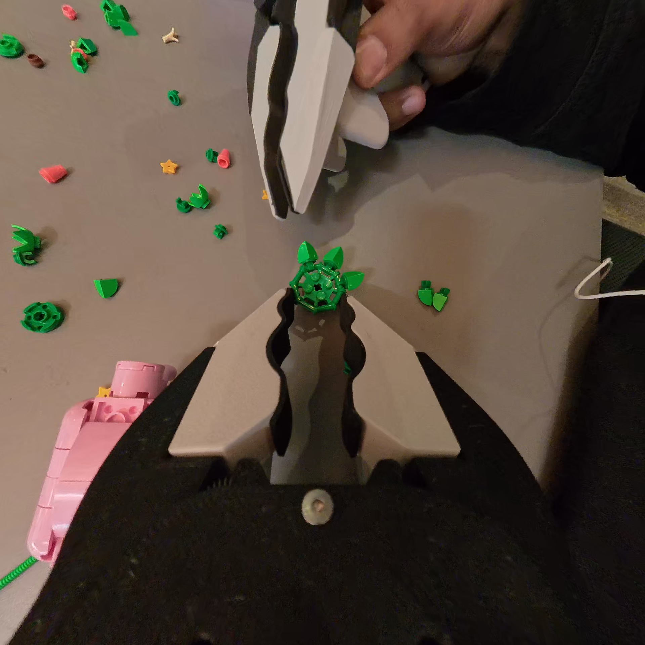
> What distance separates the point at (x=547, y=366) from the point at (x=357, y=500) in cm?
18.1
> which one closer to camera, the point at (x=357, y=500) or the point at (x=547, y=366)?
point at (x=357, y=500)
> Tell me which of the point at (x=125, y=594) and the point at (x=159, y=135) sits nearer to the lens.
point at (x=125, y=594)
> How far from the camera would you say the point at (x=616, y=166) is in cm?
22.5
